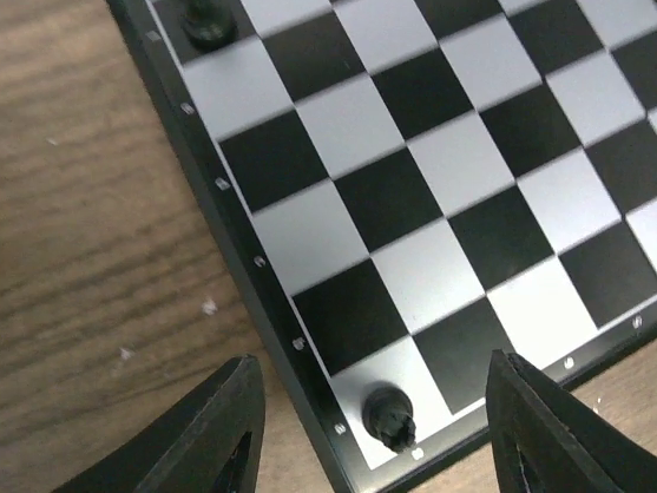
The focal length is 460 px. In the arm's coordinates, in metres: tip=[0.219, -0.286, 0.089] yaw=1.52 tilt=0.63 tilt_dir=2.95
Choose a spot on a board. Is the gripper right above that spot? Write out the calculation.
Board: at (459, 145)
Spot straight below the gripper: (357, 350)
Error right in the picture: about 0.039 m
Error up in the picture: about 0.075 m
Picture right, in the arm's axes = (cos(yaw), sin(yaw)) = (cos(1.52), sin(1.52)) = (0.051, 0.999)
Picture up, in the arm's axes = (-sin(yaw), cos(yaw)) = (-0.999, 0.051)
Move = error right * picture right + error up * picture up = 0.039 * (0.051, 0.999) + 0.075 * (-0.999, 0.051) = (-0.073, 0.043) m
Goal = tip + move = (0.219, -0.286) + (-0.073, 0.043) = (0.146, -0.243) m
Distance to move = sqrt((-0.073)^2 + 0.043^2) = 0.085 m
Lined up (within 0.02 m)? 0.085 >= 0.02, so no
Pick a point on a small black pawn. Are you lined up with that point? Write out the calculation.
Small black pawn: at (386, 411)
Spot straight below the gripper: (357, 350)
Error right in the picture: about 0.009 m
Error up in the picture: about -0.019 m
Picture right, in the arm's axes = (cos(yaw), sin(yaw)) = (cos(1.52), sin(1.52)) = (0.051, 0.999)
Picture up, in the arm's axes = (-sin(yaw), cos(yaw)) = (-0.999, 0.051)
Move = error right * picture right + error up * picture up = 0.009 * (0.051, 0.999) + (-0.019) * (-0.999, 0.051) = (0.019, 0.008) m
Goal = tip + move = (0.219, -0.286) + (0.019, 0.008) = (0.238, -0.278) m
Distance to move = sqrt(0.019^2 + 0.008^2) = 0.021 m
Lined up (within 0.02 m)? 0.021 >= 0.02, so no
